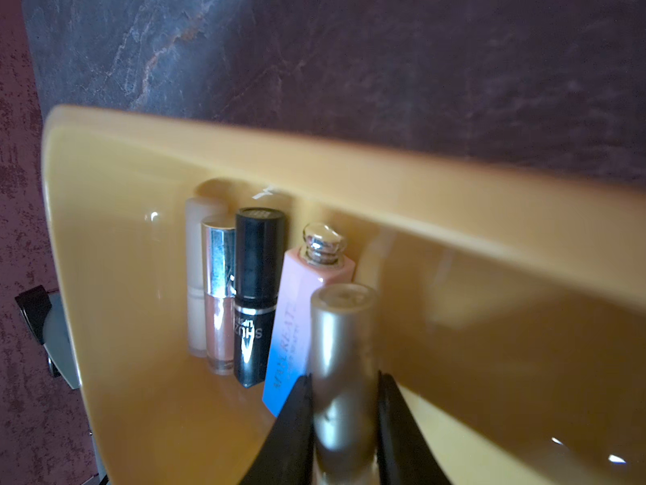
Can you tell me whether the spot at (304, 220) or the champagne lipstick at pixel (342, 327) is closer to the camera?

The champagne lipstick at pixel (342, 327)

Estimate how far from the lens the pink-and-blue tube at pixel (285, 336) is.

~105 millimeters

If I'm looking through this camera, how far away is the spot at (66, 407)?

~550 millimeters

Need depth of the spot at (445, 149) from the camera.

~79 millimeters

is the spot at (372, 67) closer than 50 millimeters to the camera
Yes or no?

No

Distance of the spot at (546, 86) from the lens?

~62 millimeters

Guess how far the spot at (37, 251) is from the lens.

~456 millimeters

